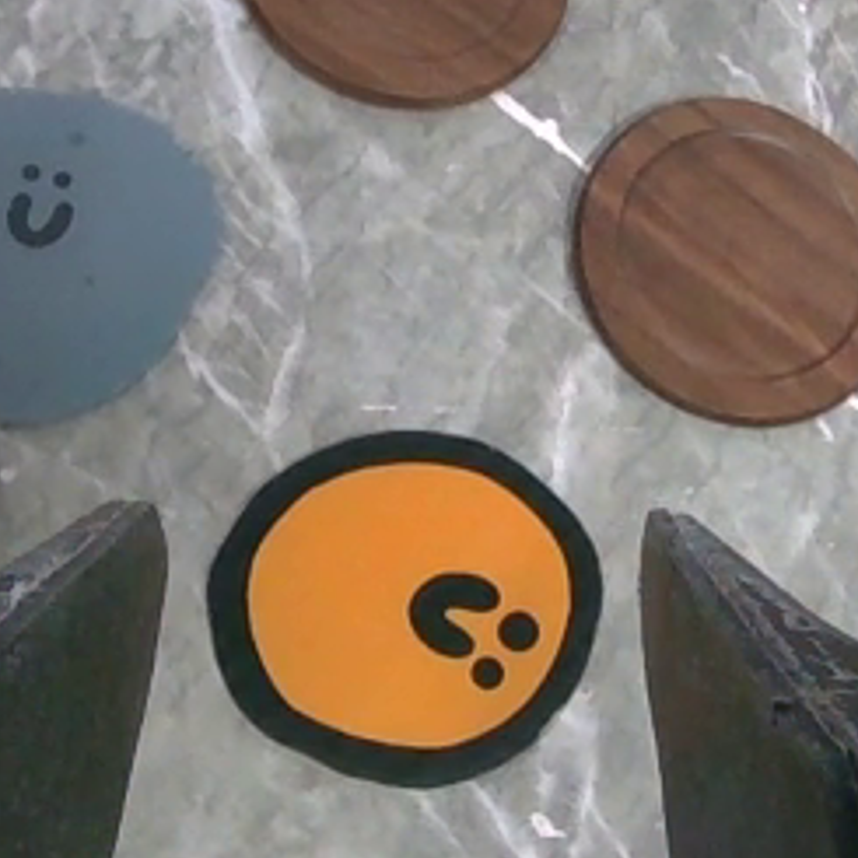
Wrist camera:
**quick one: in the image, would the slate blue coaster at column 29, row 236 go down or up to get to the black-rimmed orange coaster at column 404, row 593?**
down

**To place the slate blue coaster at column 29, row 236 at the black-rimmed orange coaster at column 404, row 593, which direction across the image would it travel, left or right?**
right

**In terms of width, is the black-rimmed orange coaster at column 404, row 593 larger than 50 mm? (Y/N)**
Y.

